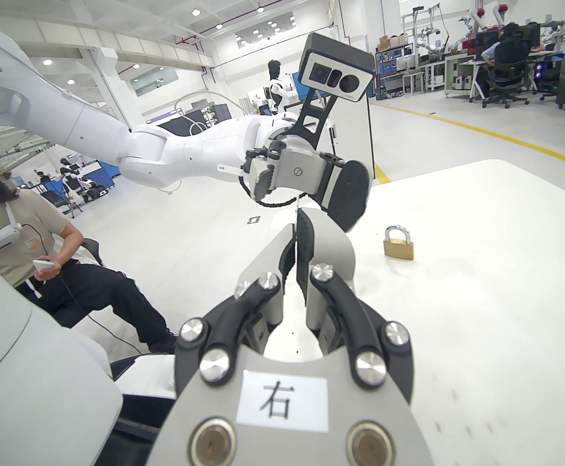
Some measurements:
point <400, 433> distance to camera:
0.05 m
depth offset point <460, 10> relative to point <210, 299>:
3.03 m
point <114, 283> range from camera:
1.04 m
front-most of point <220, 23>, point <401, 44>:
Point <401, 44>
distance from camera to point <169, 112>:
5.98 m
point <400, 433> to point <169, 112> dist:
7.48 m
